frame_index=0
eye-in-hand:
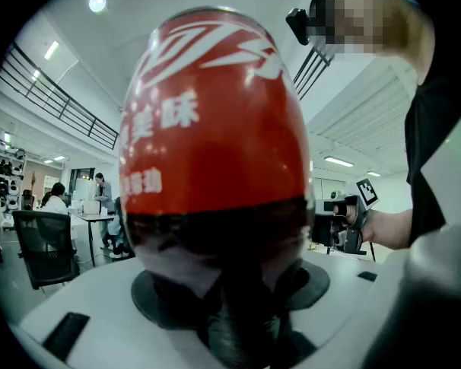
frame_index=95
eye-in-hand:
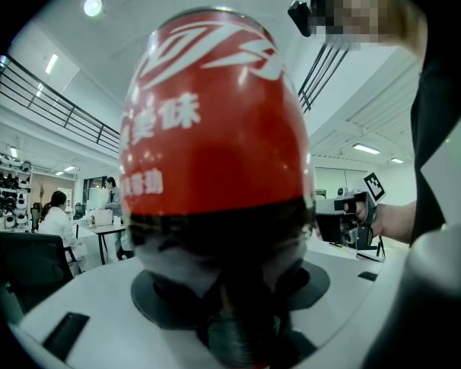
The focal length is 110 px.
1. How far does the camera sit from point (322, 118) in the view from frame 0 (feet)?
4.3
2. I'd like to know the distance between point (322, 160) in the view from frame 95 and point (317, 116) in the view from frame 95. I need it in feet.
7.6
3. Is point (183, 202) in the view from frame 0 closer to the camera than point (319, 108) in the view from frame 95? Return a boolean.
True
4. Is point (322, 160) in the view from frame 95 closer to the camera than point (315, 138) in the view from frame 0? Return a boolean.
False
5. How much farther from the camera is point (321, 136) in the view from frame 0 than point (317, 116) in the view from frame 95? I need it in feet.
1.3
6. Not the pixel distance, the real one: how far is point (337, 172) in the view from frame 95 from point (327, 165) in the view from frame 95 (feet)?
1.8
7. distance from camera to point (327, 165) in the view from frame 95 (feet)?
10.7
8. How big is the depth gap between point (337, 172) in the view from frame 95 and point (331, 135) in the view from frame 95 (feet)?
4.6
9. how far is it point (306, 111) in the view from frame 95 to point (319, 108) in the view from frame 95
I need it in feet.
1.9
